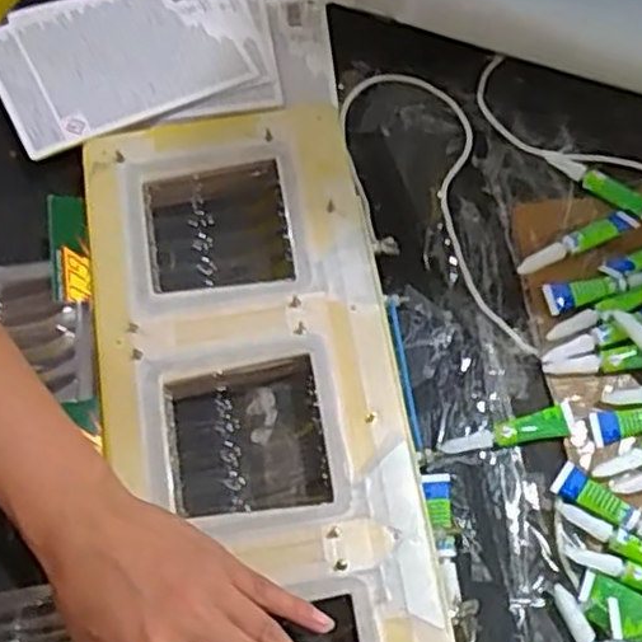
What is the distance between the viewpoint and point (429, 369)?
1.686 feet

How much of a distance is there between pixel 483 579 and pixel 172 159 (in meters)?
0.319

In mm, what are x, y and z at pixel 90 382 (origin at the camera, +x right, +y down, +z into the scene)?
(-134, 36, 478)

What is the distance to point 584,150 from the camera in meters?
0.572

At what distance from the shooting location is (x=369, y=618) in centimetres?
42.1

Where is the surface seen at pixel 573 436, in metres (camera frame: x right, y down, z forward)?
(0.152, 0.070, 0.494)

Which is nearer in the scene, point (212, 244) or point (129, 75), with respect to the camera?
point (212, 244)

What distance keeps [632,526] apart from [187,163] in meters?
0.345

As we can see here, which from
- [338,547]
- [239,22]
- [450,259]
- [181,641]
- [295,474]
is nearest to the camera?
[181,641]

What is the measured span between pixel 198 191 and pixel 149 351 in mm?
115

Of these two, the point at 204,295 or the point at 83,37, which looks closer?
the point at 204,295

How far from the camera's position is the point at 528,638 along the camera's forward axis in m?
0.454

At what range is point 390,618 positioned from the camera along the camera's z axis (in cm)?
42.2

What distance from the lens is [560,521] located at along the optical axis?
1.547ft

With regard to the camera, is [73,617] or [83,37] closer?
[73,617]

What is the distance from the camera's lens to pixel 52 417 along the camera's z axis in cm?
41.2

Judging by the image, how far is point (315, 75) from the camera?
23.33 inches

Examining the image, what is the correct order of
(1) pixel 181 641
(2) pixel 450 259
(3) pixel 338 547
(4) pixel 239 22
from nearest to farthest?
(1) pixel 181 641, (3) pixel 338 547, (2) pixel 450 259, (4) pixel 239 22

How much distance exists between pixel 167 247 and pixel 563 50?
285 mm

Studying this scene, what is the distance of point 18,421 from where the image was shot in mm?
402

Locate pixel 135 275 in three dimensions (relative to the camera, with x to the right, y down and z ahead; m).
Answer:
(-0.113, -0.028, 0.500)

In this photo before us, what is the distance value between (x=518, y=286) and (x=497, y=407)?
0.268 feet

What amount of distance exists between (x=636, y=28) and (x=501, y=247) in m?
0.158
